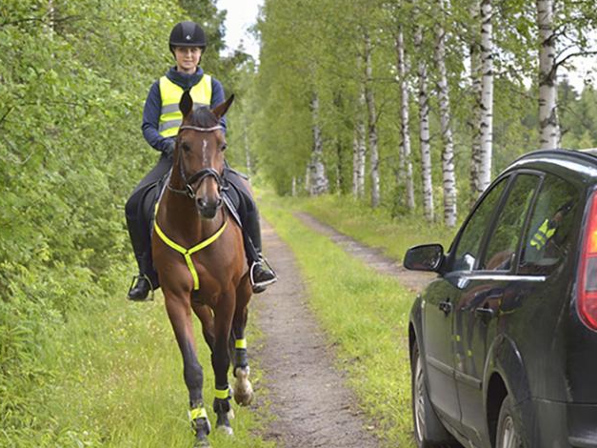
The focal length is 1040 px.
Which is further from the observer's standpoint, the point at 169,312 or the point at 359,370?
the point at 359,370

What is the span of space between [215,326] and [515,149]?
96.3ft

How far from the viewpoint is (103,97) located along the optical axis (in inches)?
379

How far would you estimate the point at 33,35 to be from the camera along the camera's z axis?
9.46 m

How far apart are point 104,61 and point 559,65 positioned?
6.78 meters

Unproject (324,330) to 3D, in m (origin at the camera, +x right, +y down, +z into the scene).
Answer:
(0.35, 1.44, 14.07)

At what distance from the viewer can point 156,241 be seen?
847 cm

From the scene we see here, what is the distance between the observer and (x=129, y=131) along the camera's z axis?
17265mm

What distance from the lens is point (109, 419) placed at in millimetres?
8342

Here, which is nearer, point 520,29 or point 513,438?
point 513,438

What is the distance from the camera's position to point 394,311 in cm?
1443

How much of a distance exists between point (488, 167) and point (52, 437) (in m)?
15.0

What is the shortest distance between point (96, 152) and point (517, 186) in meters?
7.17

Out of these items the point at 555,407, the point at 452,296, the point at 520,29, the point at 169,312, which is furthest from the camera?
the point at 520,29

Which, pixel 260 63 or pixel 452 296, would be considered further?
pixel 260 63

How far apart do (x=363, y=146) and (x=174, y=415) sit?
1629 inches

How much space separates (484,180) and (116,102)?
13.0 m

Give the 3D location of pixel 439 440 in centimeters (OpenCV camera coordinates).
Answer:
(95, 146, 696)

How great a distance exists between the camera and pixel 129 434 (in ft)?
25.5

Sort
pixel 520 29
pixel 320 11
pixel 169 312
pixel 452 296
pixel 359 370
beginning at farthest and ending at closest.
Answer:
pixel 320 11
pixel 520 29
pixel 359 370
pixel 169 312
pixel 452 296

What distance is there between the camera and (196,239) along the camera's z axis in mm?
8340

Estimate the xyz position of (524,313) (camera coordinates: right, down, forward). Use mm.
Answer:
(1029, 406, 4701)

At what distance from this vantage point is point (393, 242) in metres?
27.4
